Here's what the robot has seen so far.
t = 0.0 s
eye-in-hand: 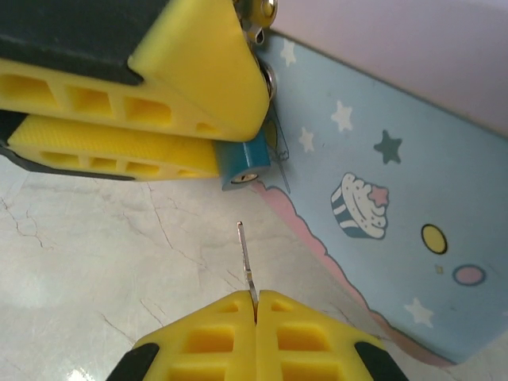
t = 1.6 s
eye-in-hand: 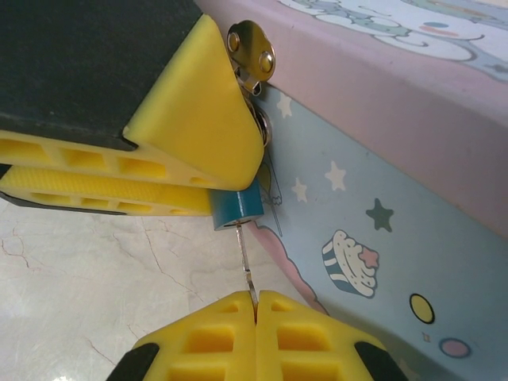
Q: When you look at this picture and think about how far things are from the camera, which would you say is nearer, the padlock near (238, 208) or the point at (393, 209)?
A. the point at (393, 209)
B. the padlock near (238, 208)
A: A
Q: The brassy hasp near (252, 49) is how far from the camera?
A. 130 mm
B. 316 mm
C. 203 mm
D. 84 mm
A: D
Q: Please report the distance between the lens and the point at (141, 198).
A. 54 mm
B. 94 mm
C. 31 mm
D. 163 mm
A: B
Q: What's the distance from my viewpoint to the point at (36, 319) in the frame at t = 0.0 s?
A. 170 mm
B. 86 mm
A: A
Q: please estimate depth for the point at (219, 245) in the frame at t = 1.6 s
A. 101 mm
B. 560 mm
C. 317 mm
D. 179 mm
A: D
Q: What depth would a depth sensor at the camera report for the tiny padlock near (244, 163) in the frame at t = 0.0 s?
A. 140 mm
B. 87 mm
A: B
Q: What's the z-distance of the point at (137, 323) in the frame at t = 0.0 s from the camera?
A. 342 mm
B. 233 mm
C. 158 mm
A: C
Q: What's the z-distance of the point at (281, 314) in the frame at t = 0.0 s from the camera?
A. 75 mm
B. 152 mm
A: A
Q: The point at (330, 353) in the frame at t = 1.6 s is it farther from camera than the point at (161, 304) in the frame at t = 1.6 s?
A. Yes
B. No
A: B
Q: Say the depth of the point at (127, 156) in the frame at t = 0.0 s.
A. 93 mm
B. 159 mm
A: A
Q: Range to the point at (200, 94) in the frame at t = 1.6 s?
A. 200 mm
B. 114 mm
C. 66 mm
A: C
